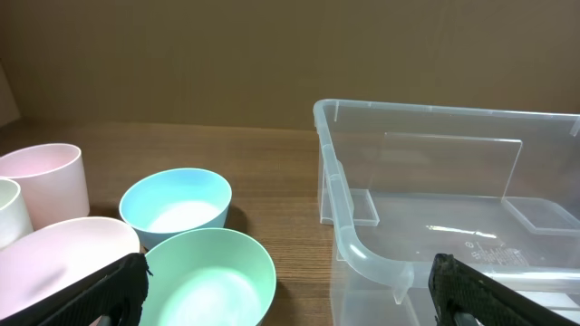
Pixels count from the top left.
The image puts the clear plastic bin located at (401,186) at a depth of 0.425 meters.
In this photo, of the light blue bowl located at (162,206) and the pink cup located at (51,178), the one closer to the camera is the pink cup.
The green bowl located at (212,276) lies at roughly 0.286 meters from the camera.
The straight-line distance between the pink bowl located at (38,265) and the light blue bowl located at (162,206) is 0.133 meters.
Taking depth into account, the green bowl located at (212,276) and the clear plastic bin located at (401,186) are 0.285 meters apart.
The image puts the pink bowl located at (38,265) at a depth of 0.270 meters.
